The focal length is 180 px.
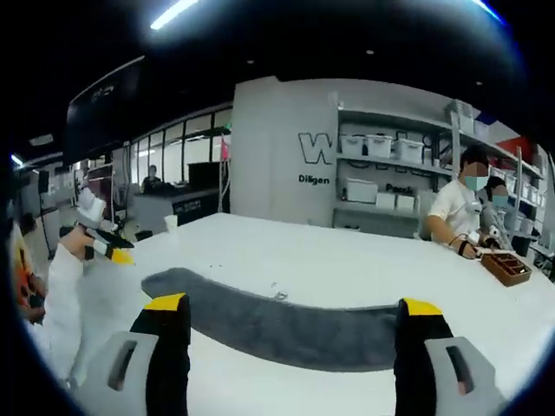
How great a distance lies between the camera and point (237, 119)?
2.608m

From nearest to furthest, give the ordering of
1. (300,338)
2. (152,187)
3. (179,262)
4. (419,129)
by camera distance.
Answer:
(300,338) → (179,262) → (419,129) → (152,187)

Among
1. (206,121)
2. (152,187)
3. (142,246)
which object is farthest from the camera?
(206,121)

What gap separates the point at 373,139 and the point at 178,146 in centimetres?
443.3

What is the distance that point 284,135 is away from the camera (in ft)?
8.561

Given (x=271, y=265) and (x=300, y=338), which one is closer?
(x=300, y=338)

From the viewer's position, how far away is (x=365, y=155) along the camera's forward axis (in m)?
1.950

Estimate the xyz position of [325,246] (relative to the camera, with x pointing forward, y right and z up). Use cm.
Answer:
(78.3, 16.6, -13.1)

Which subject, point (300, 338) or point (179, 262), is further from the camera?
point (179, 262)

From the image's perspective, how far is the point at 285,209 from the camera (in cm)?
287.6

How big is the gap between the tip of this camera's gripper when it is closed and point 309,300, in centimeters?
35.4

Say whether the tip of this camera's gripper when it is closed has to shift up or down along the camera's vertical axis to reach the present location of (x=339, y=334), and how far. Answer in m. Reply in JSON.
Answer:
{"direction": "down", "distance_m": 0.187}

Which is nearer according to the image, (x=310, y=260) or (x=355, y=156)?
(x=310, y=260)

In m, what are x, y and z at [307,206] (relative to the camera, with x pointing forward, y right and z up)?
(2.764, 0.300, 0.147)

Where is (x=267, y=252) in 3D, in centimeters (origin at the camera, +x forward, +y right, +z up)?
(70.3, -7.8, -14.1)

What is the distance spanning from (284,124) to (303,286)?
8.586 feet

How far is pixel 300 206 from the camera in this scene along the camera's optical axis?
110.18 inches

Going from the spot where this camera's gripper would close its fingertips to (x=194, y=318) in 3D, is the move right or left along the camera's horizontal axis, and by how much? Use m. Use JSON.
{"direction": "left", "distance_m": 0.218}

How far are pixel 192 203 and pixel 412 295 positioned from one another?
2636 millimetres

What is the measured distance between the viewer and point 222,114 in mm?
3320

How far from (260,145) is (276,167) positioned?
1.423 feet

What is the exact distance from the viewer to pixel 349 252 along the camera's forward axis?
0.728 metres

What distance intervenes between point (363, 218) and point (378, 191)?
0.452 metres

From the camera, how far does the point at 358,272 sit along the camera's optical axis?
57.2 cm

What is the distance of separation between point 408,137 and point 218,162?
3.465 meters

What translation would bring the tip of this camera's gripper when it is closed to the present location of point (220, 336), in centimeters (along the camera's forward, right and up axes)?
(16.6, -14.6, -18.7)

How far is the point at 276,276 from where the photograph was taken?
543 mm
